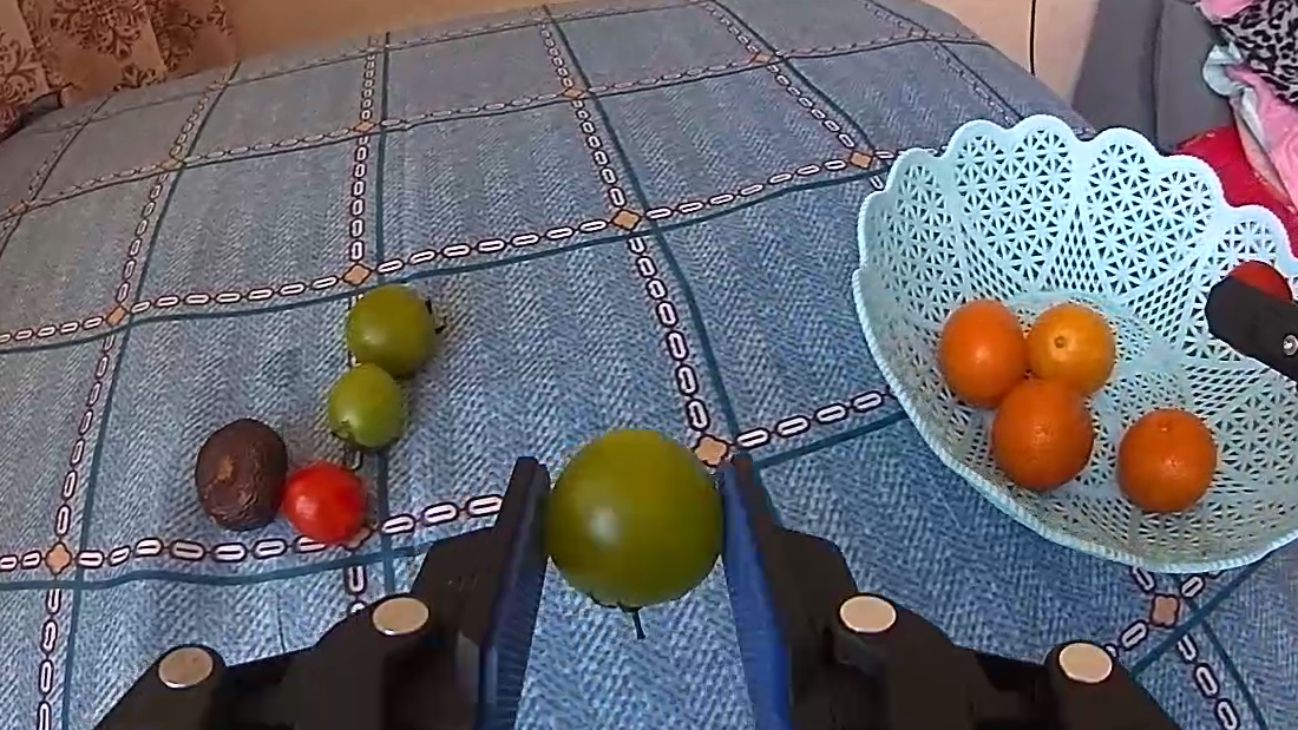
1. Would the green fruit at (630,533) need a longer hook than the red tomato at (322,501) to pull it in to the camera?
No.
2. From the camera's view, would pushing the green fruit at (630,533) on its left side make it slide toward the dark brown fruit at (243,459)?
No.
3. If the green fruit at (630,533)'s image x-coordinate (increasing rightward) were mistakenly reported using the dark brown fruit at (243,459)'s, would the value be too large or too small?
Too small.
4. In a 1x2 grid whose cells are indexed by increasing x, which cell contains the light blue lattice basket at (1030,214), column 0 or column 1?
Column 1.
